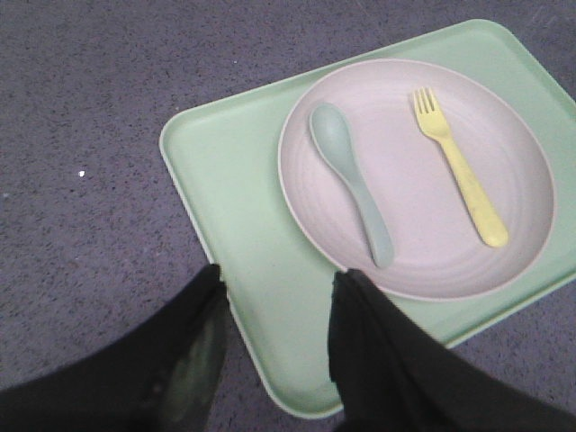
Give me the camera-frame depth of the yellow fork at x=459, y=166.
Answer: Roughly 38.1 centimeters.
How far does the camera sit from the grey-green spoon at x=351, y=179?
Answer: The camera is 36.6 centimeters from the grey-green spoon at x=351, y=179.
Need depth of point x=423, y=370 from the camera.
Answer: About 7.3 centimeters.
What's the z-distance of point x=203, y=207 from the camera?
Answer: It's about 35.0 centimeters away.
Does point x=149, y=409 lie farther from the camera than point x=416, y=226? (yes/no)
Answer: No
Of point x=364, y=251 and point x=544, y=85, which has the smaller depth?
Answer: Point x=364, y=251 is closest.
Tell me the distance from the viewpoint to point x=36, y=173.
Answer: About 35.2 centimeters.
